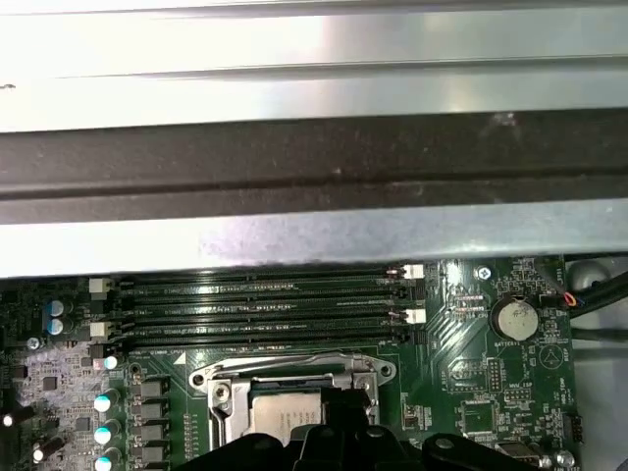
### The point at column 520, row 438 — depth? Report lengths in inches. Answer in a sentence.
Seen from the camera, the point at column 520, row 438 lies at a depth of 7.6 inches.

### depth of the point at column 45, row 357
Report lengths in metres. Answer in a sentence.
The range from the camera to the point at column 45, row 357 is 0.194 metres.

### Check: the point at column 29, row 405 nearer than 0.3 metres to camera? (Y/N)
Y

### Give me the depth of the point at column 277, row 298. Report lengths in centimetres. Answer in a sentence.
Looking through the camera, the point at column 277, row 298 is about 19.5 centimetres away.

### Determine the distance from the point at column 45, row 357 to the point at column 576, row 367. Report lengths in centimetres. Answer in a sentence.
The real-world distance between the point at column 45, row 357 and the point at column 576, row 367 is approximately 28.0 centimetres.

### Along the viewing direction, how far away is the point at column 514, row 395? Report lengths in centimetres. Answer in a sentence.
The range from the camera to the point at column 514, row 395 is 19.5 centimetres.

